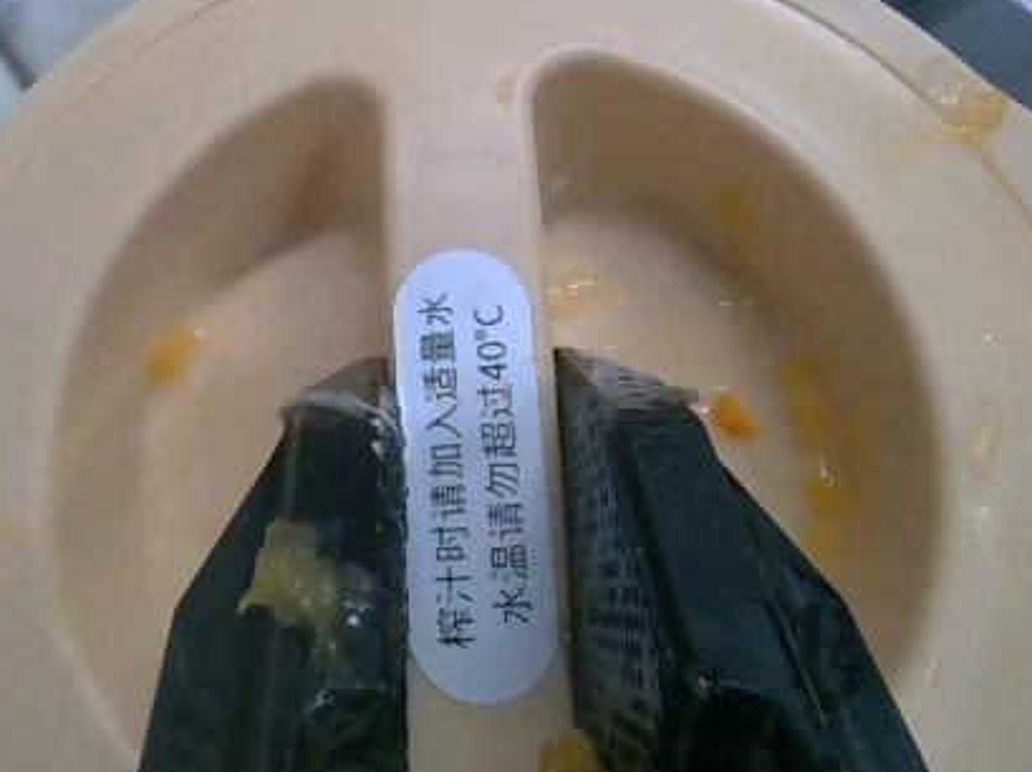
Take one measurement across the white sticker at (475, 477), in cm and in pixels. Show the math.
True size ≈ 4.3 cm
Opposite edges: (465, 250), (486, 701)
Size in the image = sqrt((486 - 465)^2 + (701 - 250)^2) = 451 px
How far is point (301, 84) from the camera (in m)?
0.115
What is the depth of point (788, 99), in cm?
11.0
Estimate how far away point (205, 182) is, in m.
0.115
